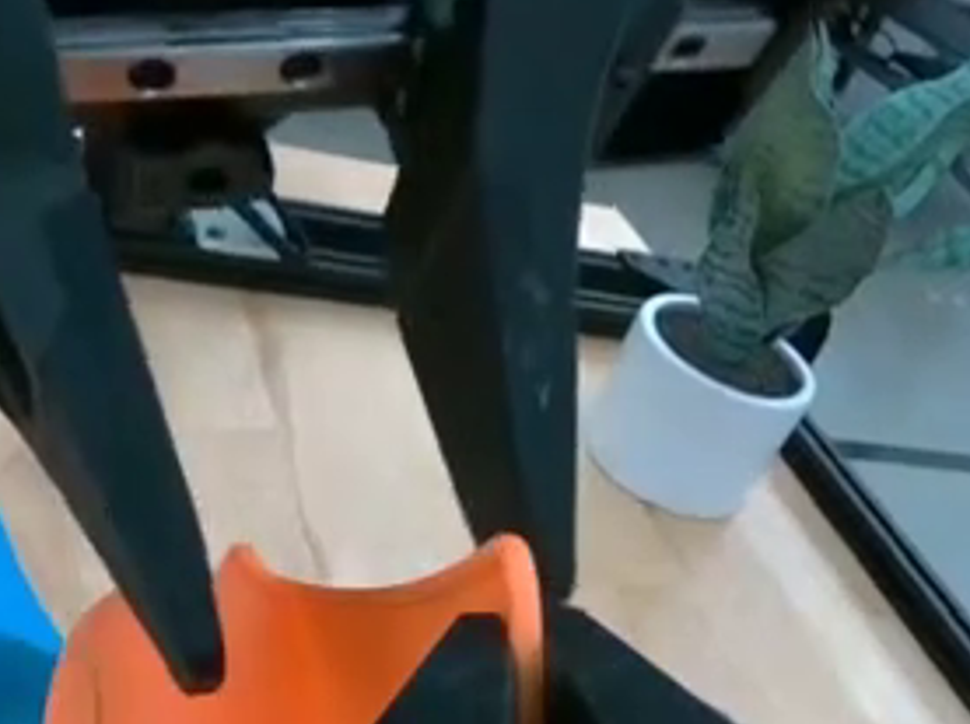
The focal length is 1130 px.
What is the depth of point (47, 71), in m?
0.12
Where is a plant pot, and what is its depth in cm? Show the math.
Location: (681, 435)
Edge pixels: (615, 371), (775, 451)
Apparent size = √((775 − 615)² + (451 − 371)²) = 179 px
Real size ≈ 8.4 cm
Distance from the camera = focal length × real size / apparent size = 1130 × 8.4 / 179 = 53.0 cm
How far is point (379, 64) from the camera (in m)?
0.15
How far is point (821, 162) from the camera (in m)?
0.45
